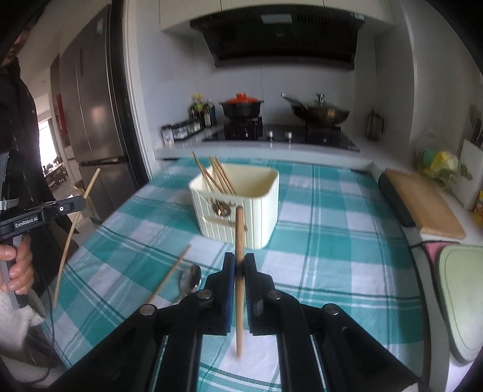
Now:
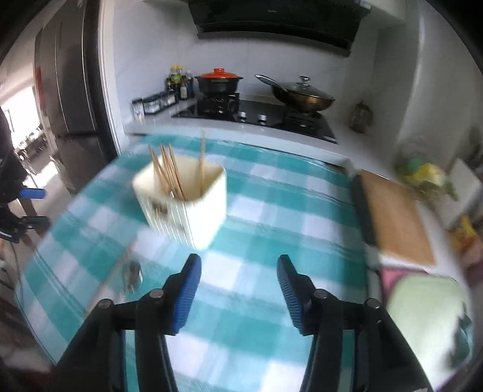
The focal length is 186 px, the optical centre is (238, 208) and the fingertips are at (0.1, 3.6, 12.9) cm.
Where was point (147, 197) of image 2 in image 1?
[208, 200]
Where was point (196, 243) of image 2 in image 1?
[256, 243]
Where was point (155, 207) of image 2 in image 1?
[215, 208]
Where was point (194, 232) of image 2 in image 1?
[257, 230]
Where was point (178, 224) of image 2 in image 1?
[241, 224]
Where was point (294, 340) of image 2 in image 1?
[366, 322]
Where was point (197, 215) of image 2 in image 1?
[262, 210]
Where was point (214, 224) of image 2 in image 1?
[271, 226]
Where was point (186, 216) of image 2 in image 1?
[252, 213]
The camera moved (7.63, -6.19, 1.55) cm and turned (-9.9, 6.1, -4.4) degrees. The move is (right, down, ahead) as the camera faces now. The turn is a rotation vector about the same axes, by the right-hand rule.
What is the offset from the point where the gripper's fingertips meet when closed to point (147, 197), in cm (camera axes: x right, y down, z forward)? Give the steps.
Same point in image 1: (208, 200)
Lens distortion: too large to triangulate
Estimated depth ≈ 30.7 cm
Right of the camera ≈ -16.3 cm
Down from the camera ≈ -1.9 cm
From the fingertips = (right, down, depth) - fingertips = (-16.3, -1.9, 30.7) - (0.1, 3.6, 12.9) = (-16.4, -5.5, 17.8) cm
Between the fingers? no
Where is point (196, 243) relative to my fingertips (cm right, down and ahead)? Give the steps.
Same point in image 1: (256, 243)
Lens distortion: small
Without the rotation = (256, 243) rotated by (9.9, -6.1, 4.4) degrees = (235, 211)
Disparity in x = 235 - 196 = 39 px
Pixels from centre = 235 - 238 = -3 px
Depth = (focal length * move right - pixels from centre * move ahead) / disparity = (186 * 7.63 - (-3) * 1.55) / 39 = (1419.18 - (-4.65)) / 39 = 1423.83 / 39 = 36.5 cm
Right of the camera ≈ -8.3 cm
Down from the camera ≈ 7.1 cm
From the fingertips = (right, down, depth) - fingertips = (-8.3, 7.1, 36.5) - (0.1, 3.6, 12.9) = (-8.4, 3.5, 23.6) cm
Between the fingers? no
